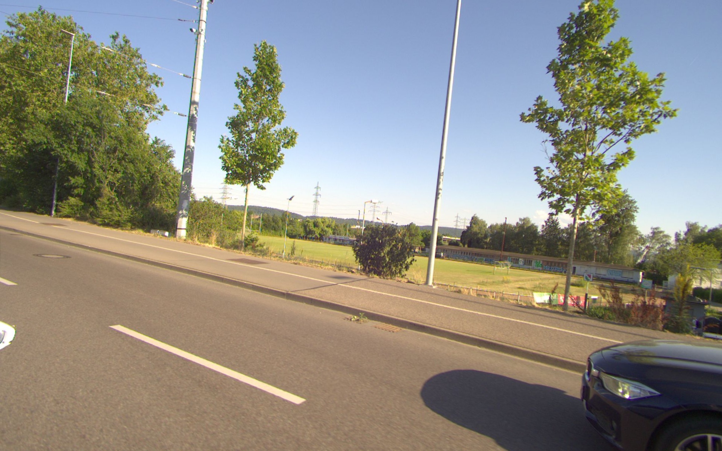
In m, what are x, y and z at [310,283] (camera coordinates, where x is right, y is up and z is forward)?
(-1.34, -1.20, 9.56)

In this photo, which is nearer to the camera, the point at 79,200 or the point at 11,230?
the point at 11,230

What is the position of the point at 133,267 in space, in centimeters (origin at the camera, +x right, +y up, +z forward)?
(-601, -80, 974)

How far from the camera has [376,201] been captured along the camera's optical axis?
24.7 m

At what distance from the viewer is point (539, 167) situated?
10.8m

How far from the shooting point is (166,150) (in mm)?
29919

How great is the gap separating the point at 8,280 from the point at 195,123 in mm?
13170

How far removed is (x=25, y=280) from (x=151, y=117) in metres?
28.2

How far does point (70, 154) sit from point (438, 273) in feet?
166

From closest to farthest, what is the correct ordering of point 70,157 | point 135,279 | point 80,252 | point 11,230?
point 135,279, point 80,252, point 11,230, point 70,157

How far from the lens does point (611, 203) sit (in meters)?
10.6

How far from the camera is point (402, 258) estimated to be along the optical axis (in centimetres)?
1318

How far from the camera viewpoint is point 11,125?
91.7 feet

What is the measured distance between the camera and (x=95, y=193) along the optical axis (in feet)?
79.7

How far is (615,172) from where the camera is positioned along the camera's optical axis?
10.6 meters

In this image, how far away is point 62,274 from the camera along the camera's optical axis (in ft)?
24.6

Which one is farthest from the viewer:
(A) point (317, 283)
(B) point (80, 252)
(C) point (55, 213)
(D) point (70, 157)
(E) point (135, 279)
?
(C) point (55, 213)

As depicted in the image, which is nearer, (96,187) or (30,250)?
(30,250)

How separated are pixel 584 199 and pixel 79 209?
89.8 feet

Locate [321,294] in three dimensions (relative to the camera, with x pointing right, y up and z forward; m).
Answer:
(-0.93, -1.28, 8.35)

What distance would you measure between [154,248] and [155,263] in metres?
3.63

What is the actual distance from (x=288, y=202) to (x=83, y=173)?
3553 cm

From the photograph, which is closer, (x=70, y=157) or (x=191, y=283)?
(x=191, y=283)
